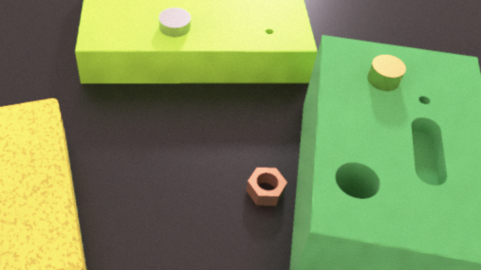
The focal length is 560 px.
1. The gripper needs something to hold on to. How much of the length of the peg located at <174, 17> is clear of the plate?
0.7 cm.
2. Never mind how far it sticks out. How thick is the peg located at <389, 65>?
1.4 cm.
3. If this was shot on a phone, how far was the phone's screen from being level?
40°.
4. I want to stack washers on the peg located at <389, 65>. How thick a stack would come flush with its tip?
0.9 cm.
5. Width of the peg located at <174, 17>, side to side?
1.8 cm.
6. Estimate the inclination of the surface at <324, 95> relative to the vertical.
89°.
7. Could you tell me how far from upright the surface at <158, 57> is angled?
0°.
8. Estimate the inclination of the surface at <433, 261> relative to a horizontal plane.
90°.
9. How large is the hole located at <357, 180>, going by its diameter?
1.7 cm.
